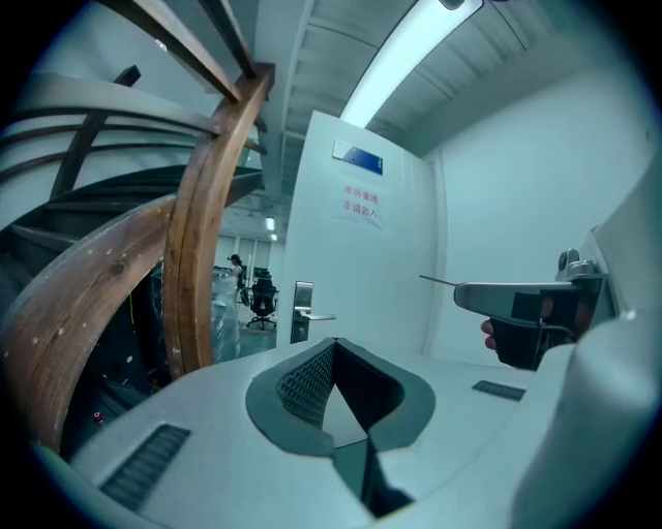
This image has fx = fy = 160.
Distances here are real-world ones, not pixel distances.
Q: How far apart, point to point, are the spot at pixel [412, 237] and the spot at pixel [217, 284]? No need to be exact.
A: Approx. 124 cm
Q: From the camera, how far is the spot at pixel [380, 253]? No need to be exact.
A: Approx. 71 cm
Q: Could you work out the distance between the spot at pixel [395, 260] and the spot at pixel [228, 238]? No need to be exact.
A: Approx. 398 cm
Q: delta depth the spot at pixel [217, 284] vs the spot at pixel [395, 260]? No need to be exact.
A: Approx. 16 cm
